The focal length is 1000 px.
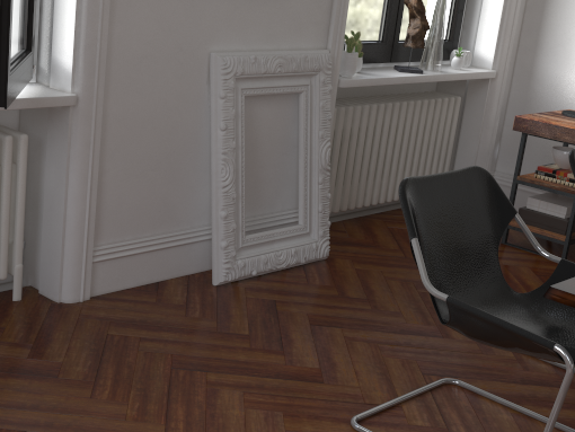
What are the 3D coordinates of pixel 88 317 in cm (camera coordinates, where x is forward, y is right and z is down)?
(408, -82, 42)

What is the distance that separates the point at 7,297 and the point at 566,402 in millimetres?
2286

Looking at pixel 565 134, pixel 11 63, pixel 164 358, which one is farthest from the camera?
pixel 565 134

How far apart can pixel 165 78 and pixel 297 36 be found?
86 centimetres

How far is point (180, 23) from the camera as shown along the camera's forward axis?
430 centimetres

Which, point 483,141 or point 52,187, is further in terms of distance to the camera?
point 483,141

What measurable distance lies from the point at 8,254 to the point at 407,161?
2.84 meters

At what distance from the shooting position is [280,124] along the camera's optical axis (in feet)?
16.3

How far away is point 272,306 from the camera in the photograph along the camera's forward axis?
14.7ft

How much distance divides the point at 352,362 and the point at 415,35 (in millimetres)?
2417

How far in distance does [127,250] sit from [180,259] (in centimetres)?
35

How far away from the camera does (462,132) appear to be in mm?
6576

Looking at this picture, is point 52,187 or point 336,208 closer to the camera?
point 52,187

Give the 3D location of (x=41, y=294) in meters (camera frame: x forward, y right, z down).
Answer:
(4.26, -1.07, 0.34)

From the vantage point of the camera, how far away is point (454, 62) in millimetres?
6200

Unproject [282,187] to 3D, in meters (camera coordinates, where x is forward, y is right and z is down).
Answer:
(5.13, -0.03, -0.14)

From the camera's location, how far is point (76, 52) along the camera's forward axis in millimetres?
3921

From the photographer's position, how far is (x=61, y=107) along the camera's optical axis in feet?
13.1

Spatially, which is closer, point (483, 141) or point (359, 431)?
point (359, 431)

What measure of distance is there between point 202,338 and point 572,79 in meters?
3.38

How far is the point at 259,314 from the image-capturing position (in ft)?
14.4

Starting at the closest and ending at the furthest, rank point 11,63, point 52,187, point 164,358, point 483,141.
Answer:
point 11,63
point 164,358
point 52,187
point 483,141

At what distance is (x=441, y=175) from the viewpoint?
11.4 ft
